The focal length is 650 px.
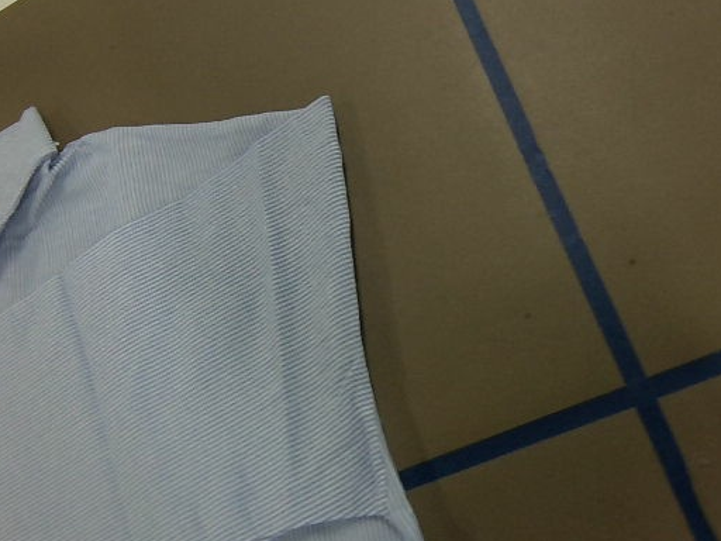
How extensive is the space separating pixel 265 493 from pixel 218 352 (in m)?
0.079

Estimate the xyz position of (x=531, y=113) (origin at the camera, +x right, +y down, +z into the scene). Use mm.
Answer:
(89, -82, 338)

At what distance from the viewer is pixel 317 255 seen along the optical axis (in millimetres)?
348

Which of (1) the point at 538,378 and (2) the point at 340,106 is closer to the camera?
(1) the point at 538,378

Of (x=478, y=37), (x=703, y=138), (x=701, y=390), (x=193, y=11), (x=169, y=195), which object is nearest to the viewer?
(x=701, y=390)

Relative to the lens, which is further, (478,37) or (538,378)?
(478,37)

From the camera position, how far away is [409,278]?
0.339m

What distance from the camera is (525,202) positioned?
329 mm

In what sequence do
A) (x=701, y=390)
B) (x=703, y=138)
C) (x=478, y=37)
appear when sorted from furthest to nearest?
(x=478, y=37), (x=703, y=138), (x=701, y=390)

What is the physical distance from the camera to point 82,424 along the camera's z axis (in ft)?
1.238

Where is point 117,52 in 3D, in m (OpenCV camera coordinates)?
(-0.160, -0.143, 0.435)

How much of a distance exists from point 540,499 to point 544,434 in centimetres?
2.9

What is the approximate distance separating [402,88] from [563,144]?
3.77 inches

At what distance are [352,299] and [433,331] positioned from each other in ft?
0.145

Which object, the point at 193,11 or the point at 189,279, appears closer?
the point at 189,279

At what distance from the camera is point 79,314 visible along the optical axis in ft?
1.288

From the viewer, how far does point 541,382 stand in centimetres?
30.7

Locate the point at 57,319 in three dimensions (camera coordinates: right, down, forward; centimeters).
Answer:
(-18.3, 2.9, 39.8)

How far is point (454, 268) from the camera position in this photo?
333mm

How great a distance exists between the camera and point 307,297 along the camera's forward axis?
13.58 inches

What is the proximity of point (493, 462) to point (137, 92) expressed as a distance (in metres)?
0.313

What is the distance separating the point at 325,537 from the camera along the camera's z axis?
31.7 centimetres

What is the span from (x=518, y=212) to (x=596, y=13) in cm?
11.4
